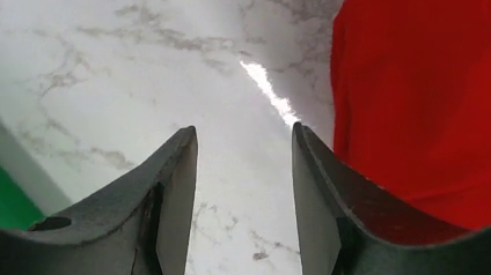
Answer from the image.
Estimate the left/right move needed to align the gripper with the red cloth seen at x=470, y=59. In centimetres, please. Right by 9.1 cm
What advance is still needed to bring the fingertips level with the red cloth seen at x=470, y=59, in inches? 1.6 in
